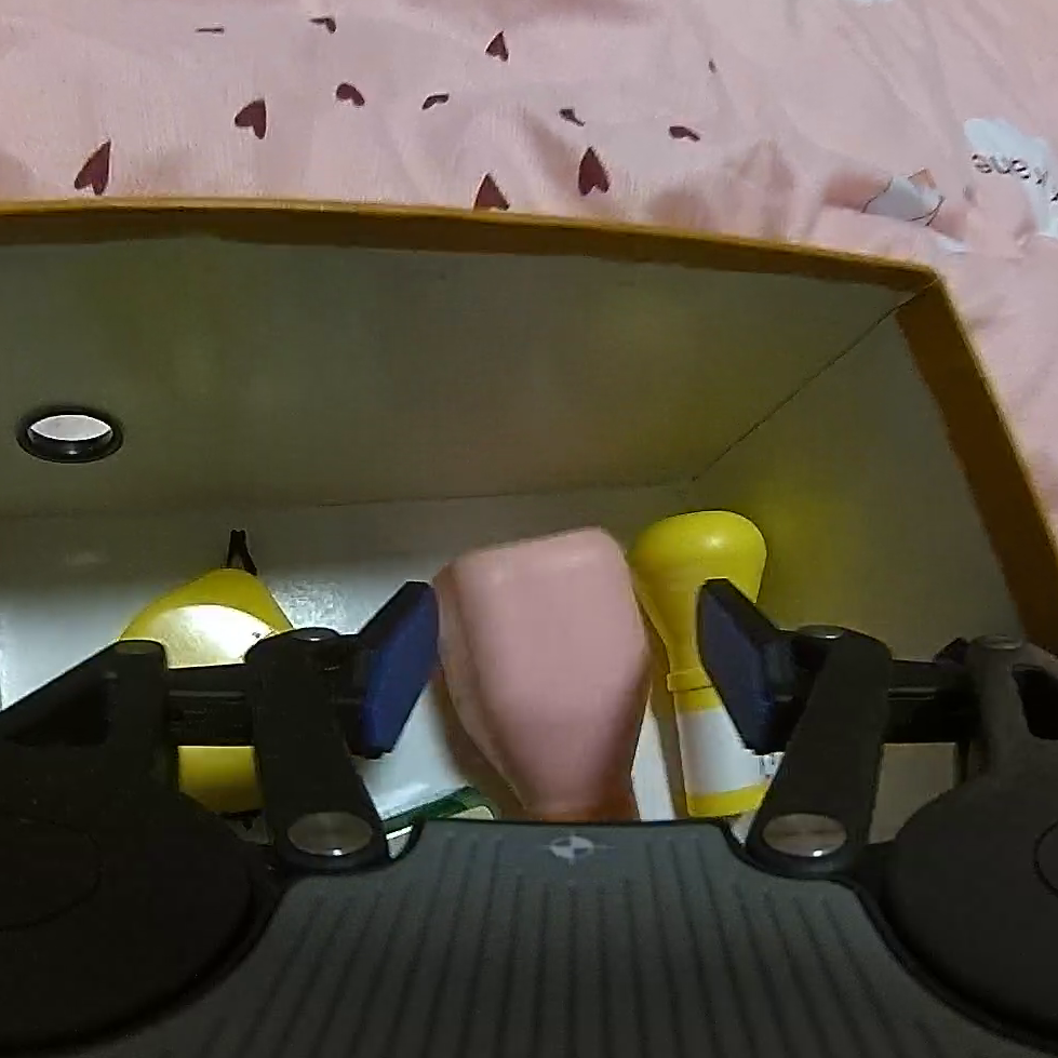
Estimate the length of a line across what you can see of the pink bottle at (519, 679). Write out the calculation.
Physical size ≈ 4.8 cm
Opposite edges: (444, 685), (655, 670)
Apparent size = √((655 − 444)² + (685 − 670)²) = 212 px
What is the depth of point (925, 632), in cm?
17.1
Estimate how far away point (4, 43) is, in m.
0.170
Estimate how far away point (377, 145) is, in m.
0.222
